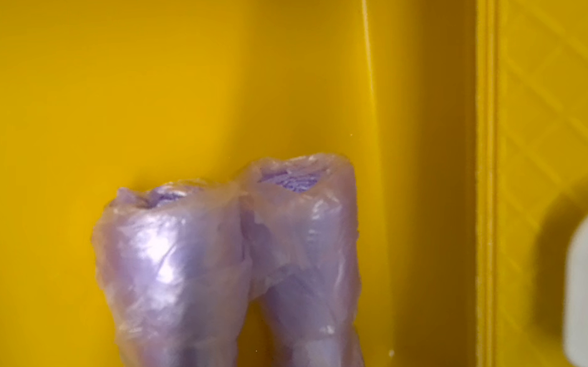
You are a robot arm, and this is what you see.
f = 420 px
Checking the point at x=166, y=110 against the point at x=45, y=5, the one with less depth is the point at x=45, y=5.
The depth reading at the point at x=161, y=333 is 9 centimetres.
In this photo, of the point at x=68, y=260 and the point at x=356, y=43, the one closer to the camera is the point at x=68, y=260.
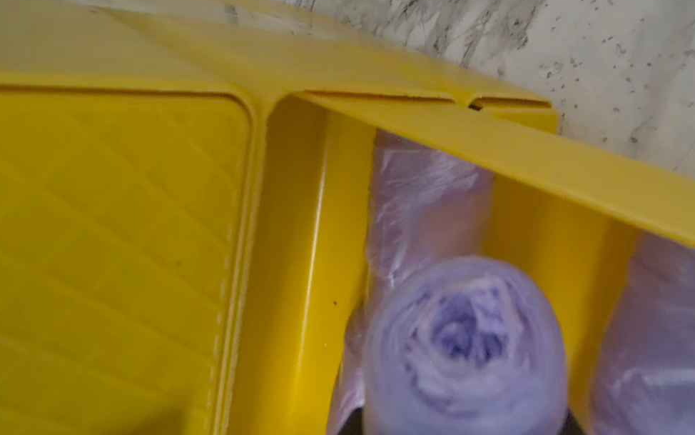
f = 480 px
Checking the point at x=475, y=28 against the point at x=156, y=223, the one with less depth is the point at x=156, y=223.
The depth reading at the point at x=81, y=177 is 9 centimetres.
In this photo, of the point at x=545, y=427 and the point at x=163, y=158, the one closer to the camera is the point at x=545, y=427.
